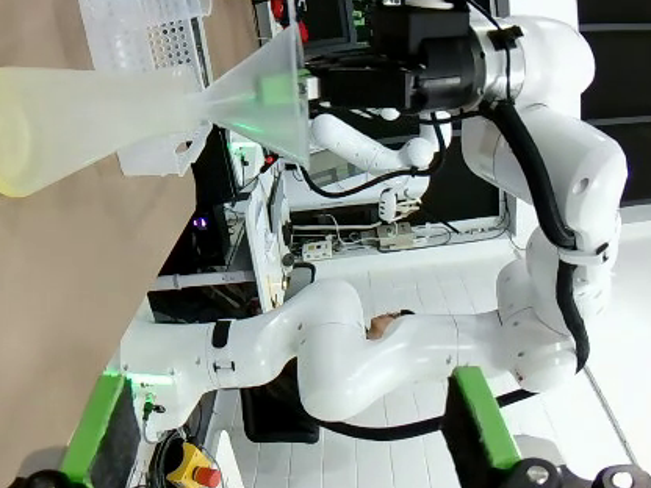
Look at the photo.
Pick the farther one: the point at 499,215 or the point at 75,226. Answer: The point at 499,215.
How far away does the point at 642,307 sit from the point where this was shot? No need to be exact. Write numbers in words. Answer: Three hundred seventy-three centimetres.
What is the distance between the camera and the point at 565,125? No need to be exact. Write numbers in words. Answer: Forty-six centimetres.
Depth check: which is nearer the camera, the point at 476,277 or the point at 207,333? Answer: The point at 207,333.
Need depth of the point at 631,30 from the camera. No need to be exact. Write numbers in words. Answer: Four hundred centimetres.
